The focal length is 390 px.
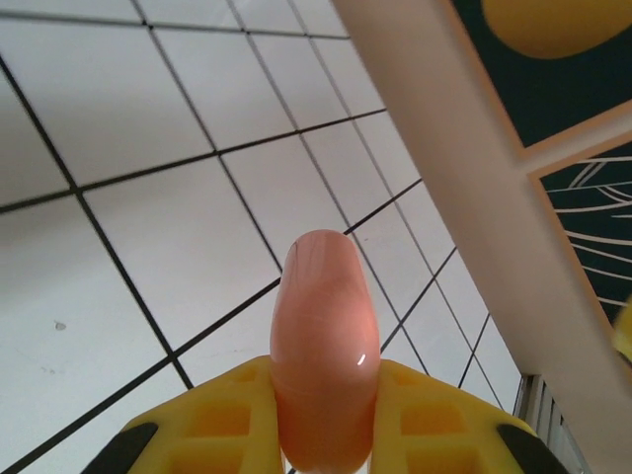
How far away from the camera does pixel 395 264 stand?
0.39 m

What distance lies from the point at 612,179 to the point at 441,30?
0.27 m

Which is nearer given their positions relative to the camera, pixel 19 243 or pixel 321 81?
pixel 19 243

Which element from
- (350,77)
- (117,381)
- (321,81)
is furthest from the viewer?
(350,77)

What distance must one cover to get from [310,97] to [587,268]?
0.41 meters

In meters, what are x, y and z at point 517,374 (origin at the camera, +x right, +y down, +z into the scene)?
(0.272, 0.181, 0.517)

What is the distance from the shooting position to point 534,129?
0.47m

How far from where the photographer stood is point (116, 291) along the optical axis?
0.652ft

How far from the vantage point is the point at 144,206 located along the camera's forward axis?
22.5 centimetres

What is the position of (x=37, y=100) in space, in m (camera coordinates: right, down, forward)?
(-0.145, -0.073, 0.202)

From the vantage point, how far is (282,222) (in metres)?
0.30

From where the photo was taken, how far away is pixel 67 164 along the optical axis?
0.20 meters

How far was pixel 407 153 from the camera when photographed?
1.639 feet

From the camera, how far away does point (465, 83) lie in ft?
1.63

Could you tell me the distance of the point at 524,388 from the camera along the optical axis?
0.57 meters

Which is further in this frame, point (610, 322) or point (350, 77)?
point (610, 322)

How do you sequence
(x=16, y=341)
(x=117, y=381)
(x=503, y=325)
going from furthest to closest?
(x=503, y=325) > (x=117, y=381) > (x=16, y=341)

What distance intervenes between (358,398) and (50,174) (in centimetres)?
19.8

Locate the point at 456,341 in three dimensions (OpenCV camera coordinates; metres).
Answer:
(0.158, 0.113, 0.431)

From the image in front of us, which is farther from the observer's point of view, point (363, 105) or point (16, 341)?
point (363, 105)

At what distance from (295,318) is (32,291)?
0.16 m

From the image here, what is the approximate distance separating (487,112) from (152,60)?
0.41 meters

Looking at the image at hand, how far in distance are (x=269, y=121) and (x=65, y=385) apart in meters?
0.24
